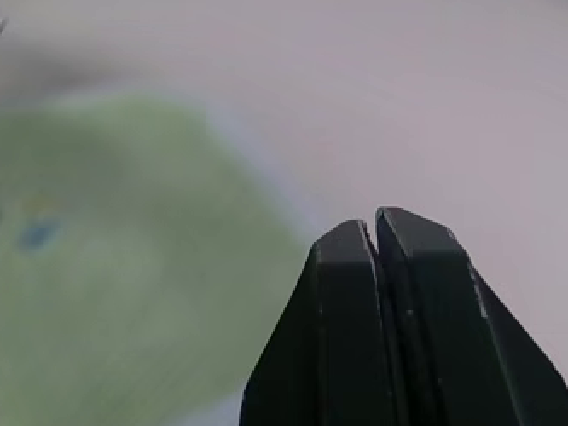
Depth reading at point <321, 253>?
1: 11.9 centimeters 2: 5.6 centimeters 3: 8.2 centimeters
3: 8.2 centimeters
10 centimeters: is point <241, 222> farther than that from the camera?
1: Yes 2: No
1: Yes
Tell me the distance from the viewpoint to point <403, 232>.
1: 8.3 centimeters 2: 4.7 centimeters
1: 8.3 centimeters
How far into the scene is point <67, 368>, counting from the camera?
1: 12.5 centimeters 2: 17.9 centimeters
2: 17.9 centimeters
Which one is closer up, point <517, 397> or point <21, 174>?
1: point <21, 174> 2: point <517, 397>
2: point <517, 397>
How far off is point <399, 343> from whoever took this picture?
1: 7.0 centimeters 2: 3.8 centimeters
1: 7.0 centimeters
